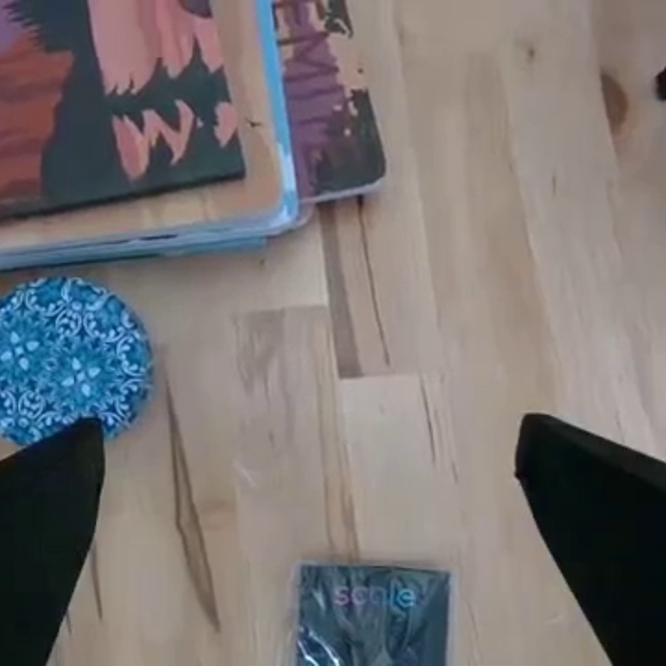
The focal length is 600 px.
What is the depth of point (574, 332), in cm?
24.9
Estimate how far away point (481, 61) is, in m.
0.266
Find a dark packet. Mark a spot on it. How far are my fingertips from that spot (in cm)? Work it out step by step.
Where the fingertips would meet: at (312, 438), depth ≈ 10.9 cm
Dark packet: at (372, 618), depth ≈ 22.6 cm
Forward = object depth - fingertip depth = 22.6 - 10.9 = 11.7 cm
Right of the fingertips ≈ 3.4 cm
Down from the fingertips ≈ 8.9 cm
Straight-line distance = sqrt(forward^2 + right^2 + down^2) = sqrt(11.7^2 + 3.4^2 + 8.9^2) = 15.1 cm
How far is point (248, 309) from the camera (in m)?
0.251
